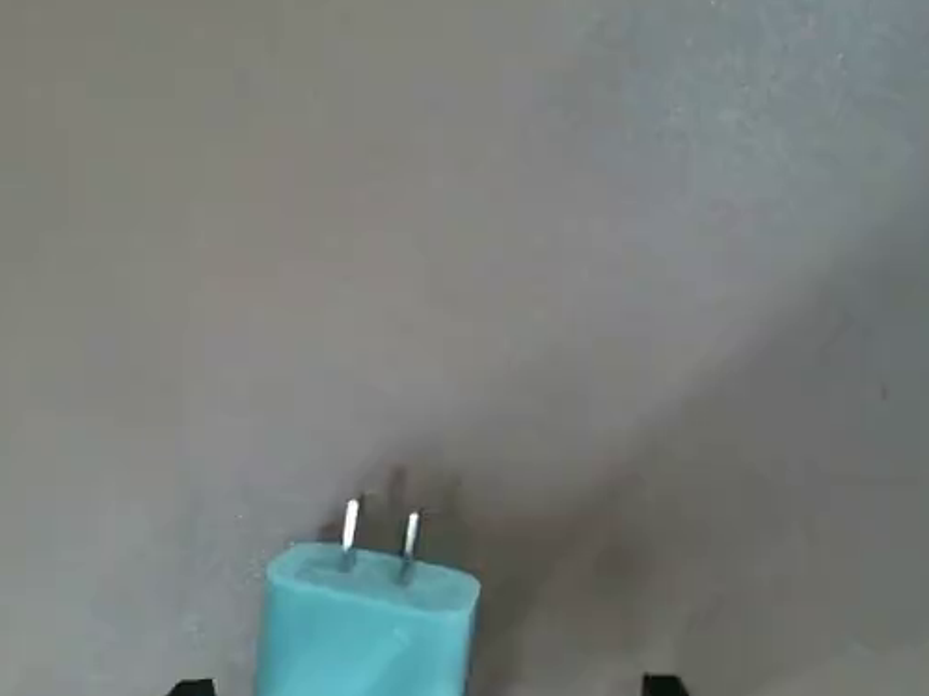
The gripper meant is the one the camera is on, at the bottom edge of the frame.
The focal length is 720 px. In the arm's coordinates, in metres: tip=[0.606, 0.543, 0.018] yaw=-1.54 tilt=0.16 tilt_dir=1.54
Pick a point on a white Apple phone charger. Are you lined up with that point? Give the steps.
White Apple phone charger: pixel (365, 678)
Going straight down, the gripper lands at: (435, 681)
Error right in the picture ≈ -0.009 m
Error up in the picture ≈ 0.009 m
Picture right, in the arm's axes = (cos(yaw), sin(yaw)) = (cos(-1.54), sin(-1.54)) = (0.031, -1.000)
Picture up, in the arm's axes = (-sin(yaw), cos(yaw)) = (1.000, 0.031)
Move = error right × picture right + error up × picture up = -0.009 × (0.031, -1.000) + 0.009 × (1.000, 0.031) = (0.009, 0.009) m
Target = tip + move = (0.606, 0.543) + (0.009, 0.009) = (0.615, 0.552) m
Distance to move = √(0.009² + 0.009²) = 0.013 m
Lined up (within 0.02 m)? 0.013 < 0.02, so yes
